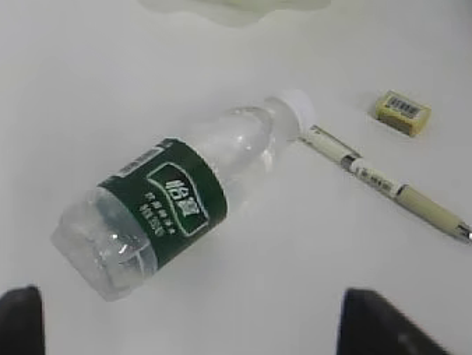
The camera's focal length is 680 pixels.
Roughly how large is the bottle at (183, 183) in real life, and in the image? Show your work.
True span ≈ 17.3 cm
Edge pixels: (76, 268), (300, 92)
Span in the image = sqrt((300 - 76)^2 + (268 - 92)^2) = 285 px
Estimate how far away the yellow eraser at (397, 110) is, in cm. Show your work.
True span ≈ 3.4 cm
Edge pixels: (377, 101), (424, 123)
Span in the image = sqrt((424 - 377)^2 + (123 - 101)^2) = 52 px
Depth = focal length * true span / span in the image = 680 * 3.4 / 52 = 44.5 cm
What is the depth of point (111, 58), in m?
0.52
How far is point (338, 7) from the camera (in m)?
0.56
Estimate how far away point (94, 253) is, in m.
0.36
